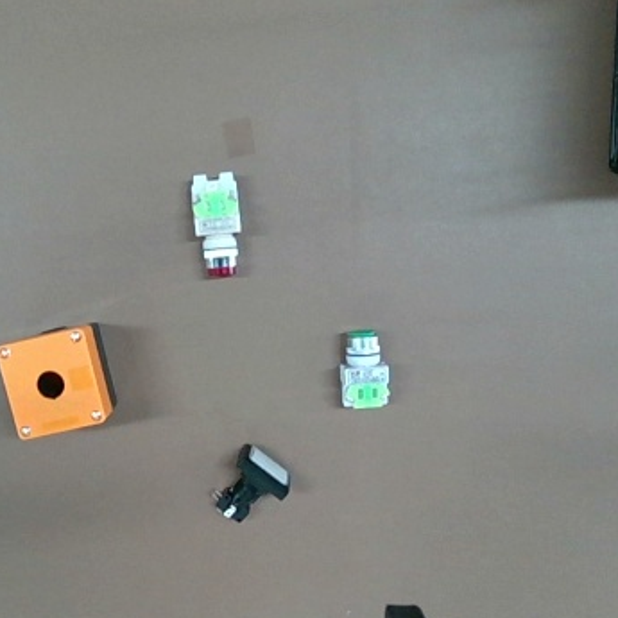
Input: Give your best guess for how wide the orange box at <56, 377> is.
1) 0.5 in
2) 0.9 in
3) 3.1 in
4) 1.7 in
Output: 3)
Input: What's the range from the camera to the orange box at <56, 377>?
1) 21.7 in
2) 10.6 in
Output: 1)
